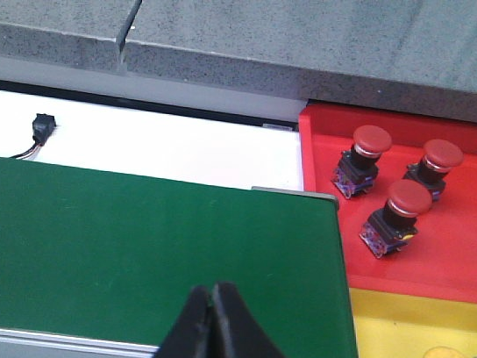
Forward gap along the gripper's axis between gripper tips and the red button at x=444, y=153? Tell me briefly.
=> Estimated 31.4 cm.
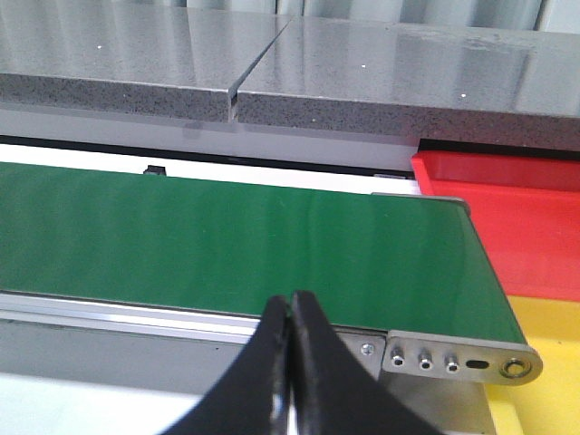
Forward gap along the gripper's axis between gripper tips and the yellow tray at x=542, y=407? Tell me briefly.
=> Estimated 12.3 cm.
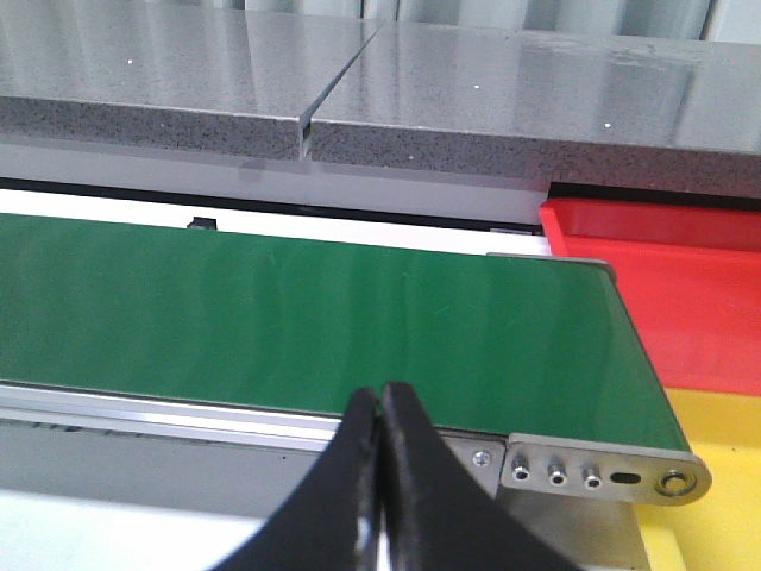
Forward gap along the gripper's axis between gripper tips and the yellow tray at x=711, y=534? Tell me briefly.
=> Estimated 12.3 cm.
